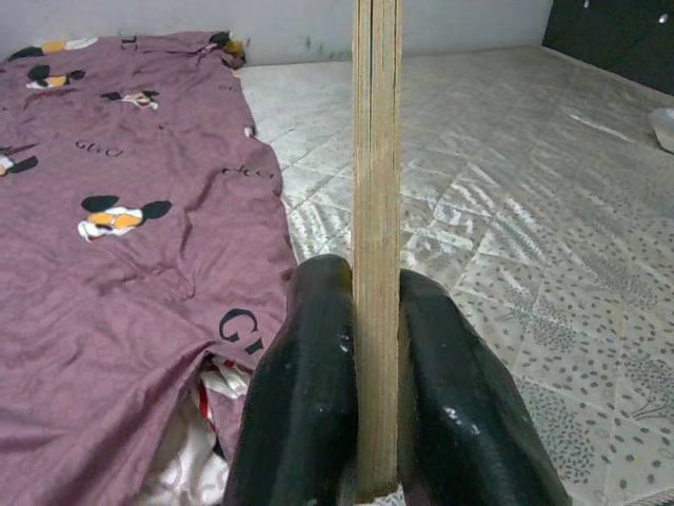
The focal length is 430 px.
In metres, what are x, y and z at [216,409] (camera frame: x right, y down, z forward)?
(-0.096, 0.120, 0.326)

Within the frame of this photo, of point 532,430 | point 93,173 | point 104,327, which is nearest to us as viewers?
point 532,430

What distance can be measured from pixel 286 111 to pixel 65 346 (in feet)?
2.454

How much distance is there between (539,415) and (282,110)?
0.863 m

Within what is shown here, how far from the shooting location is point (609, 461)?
0.388 meters

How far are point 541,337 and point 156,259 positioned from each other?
0.496 meters

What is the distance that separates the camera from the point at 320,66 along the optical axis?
131.7cm

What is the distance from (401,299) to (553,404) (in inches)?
16.95

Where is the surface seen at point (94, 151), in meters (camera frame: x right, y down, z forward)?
(-0.470, -0.192, 0.806)

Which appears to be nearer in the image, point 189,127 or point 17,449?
point 17,449

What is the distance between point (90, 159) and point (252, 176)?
0.313 m

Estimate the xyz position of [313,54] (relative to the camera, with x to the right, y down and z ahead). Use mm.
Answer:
(-91, -634, 1364)

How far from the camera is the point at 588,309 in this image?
53.1cm

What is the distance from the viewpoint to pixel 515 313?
0.526 meters

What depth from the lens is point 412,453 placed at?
64 mm

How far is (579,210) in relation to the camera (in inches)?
27.96

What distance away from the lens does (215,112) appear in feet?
3.128

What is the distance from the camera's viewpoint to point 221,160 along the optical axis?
78.3 cm

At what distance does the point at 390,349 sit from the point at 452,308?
0.53 inches

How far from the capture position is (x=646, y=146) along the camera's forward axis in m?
0.920

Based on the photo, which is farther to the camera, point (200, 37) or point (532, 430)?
point (200, 37)

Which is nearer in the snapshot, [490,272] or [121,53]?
[490,272]

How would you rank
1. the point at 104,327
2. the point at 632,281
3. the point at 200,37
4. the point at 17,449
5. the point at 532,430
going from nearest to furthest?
1. the point at 532,430
2. the point at 17,449
3. the point at 104,327
4. the point at 632,281
5. the point at 200,37
